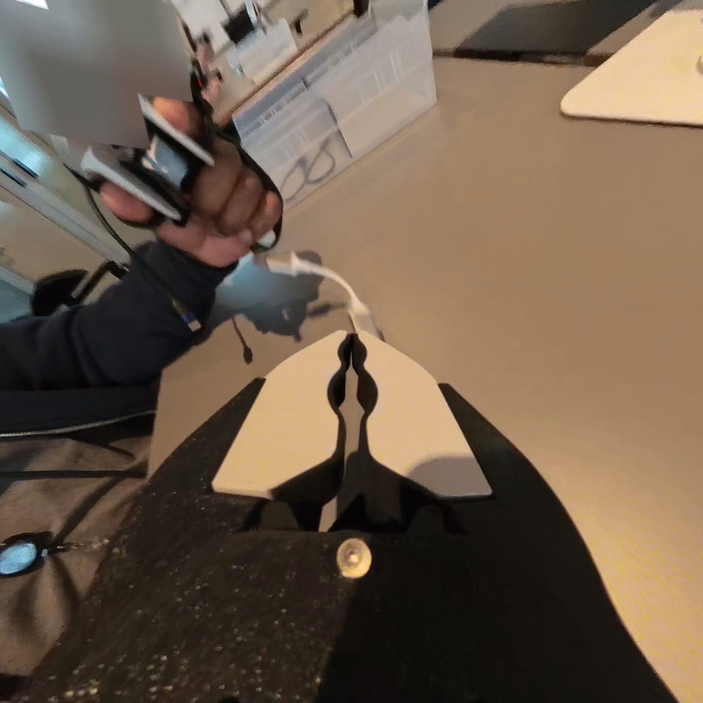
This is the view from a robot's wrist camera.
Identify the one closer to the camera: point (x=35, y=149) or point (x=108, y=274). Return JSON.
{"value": "point (x=108, y=274)"}
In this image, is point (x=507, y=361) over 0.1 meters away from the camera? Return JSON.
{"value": true}
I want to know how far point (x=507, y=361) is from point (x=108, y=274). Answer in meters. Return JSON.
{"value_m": 2.14}
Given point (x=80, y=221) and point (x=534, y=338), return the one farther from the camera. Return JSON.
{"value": "point (x=80, y=221)"}
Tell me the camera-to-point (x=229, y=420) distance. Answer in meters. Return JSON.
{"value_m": 0.08}
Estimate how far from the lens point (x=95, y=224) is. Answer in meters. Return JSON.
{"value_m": 2.73}
